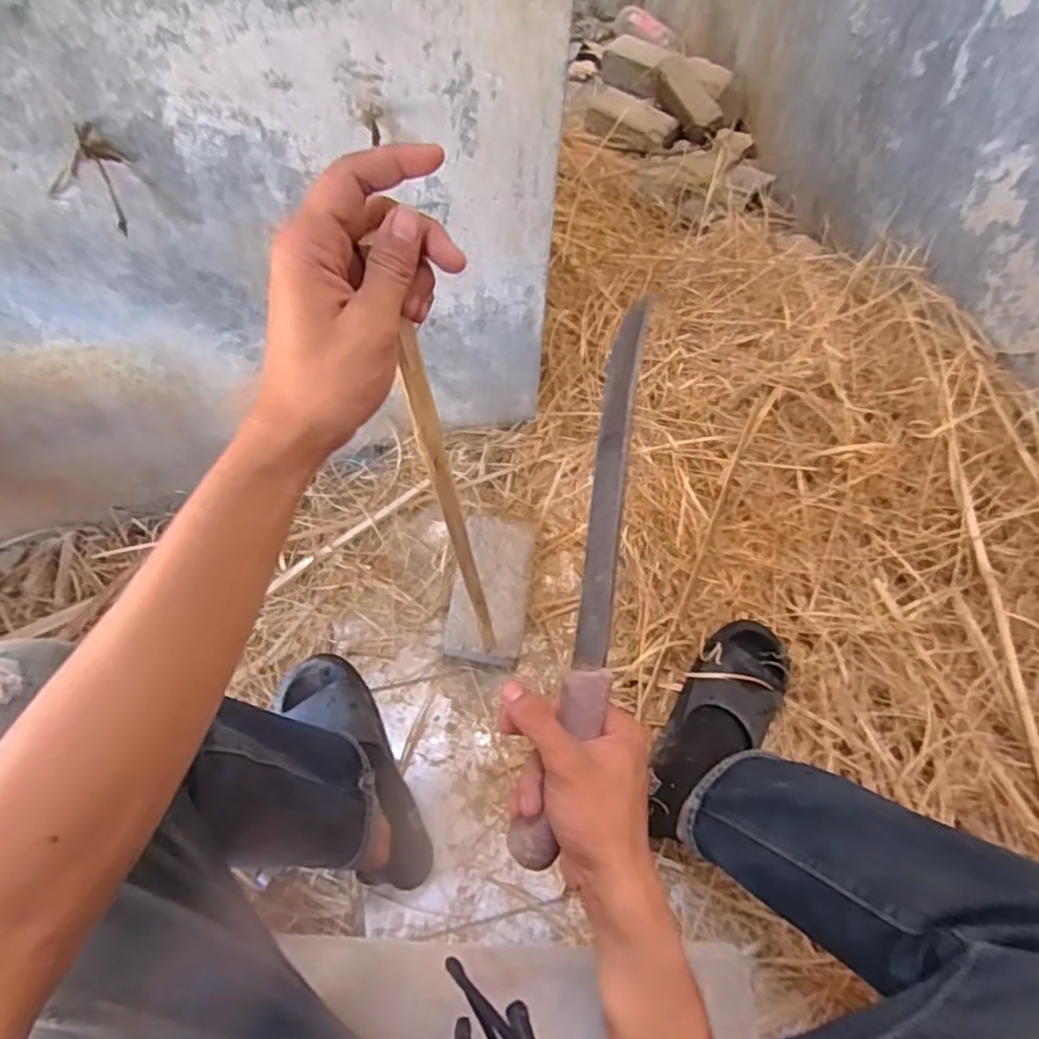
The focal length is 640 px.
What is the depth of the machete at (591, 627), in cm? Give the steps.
Endpoints: (648, 305), (529, 869)
Real size ≈ 40.3 cm
Size in pixels = √((648 − 529)² + (869 − 305)²) = 576 px
Distance = focal length × real size ÷ size in pixels = 640 × 40.3 ÷ 576 = 44.8 cm
